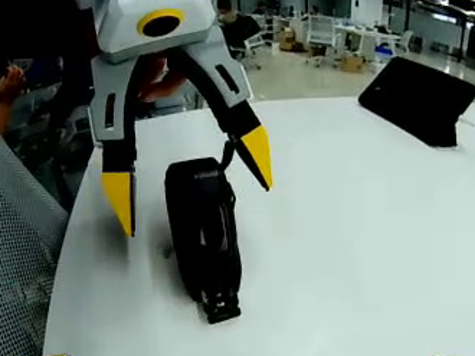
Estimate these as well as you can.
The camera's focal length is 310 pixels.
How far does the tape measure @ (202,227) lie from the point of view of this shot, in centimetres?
about 19.8 centimetres

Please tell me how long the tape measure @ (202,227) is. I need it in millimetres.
about 115 millimetres

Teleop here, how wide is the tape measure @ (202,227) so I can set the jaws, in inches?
about 1.8 inches

